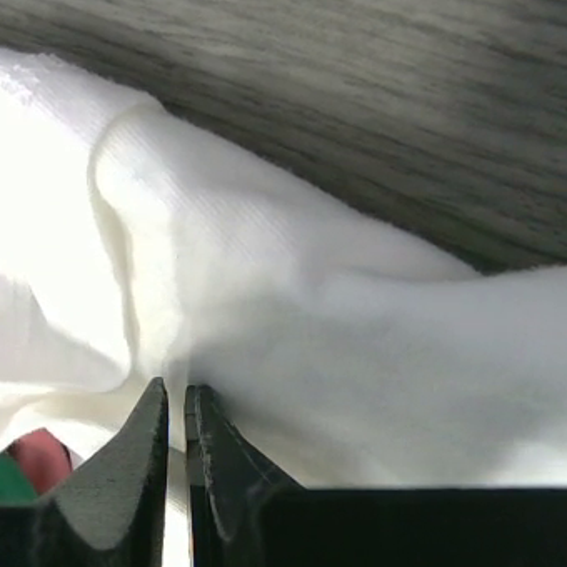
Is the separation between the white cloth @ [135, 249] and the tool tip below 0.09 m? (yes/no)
yes
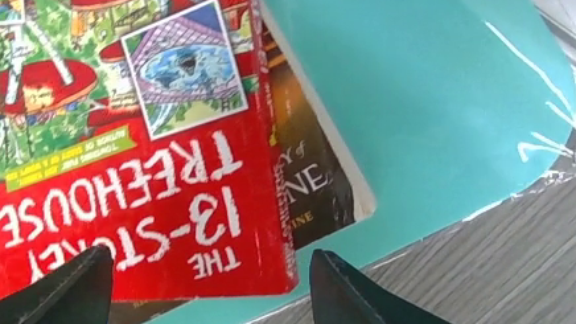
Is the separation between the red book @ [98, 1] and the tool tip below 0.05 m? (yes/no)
no
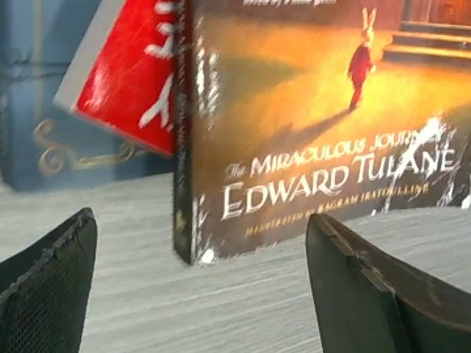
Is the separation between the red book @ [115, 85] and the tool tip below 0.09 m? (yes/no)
yes
